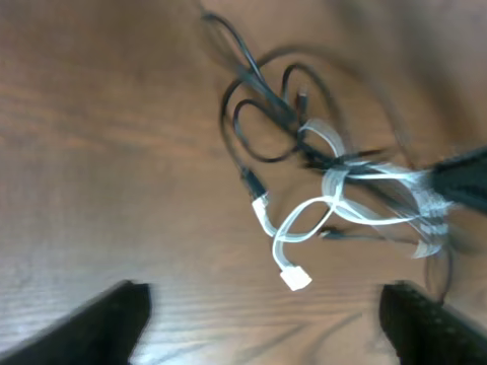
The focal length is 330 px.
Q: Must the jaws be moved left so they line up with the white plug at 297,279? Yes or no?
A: No.
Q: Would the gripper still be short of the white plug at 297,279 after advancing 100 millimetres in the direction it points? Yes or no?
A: Yes.
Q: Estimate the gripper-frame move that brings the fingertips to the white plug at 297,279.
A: Right by 35 millimetres, down by 187 millimetres, forward by 213 millimetres.
